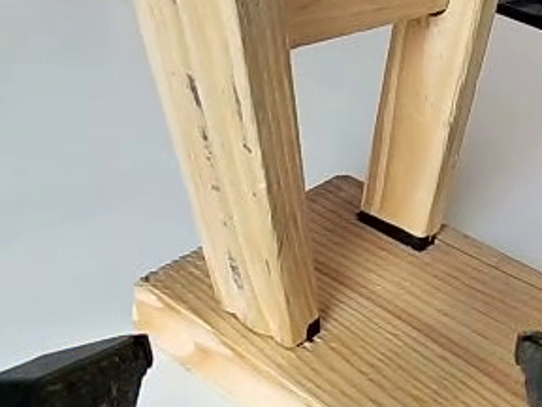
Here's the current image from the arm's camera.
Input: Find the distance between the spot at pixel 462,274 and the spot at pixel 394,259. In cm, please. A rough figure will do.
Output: Just about 3 centimetres.
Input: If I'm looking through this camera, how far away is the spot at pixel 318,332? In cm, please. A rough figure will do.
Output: Roughly 21 centimetres.
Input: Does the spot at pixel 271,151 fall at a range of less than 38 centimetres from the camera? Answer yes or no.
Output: yes
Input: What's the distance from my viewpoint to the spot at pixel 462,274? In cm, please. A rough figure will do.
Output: Around 25 centimetres.
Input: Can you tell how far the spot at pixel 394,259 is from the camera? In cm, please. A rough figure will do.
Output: 25 centimetres or so.
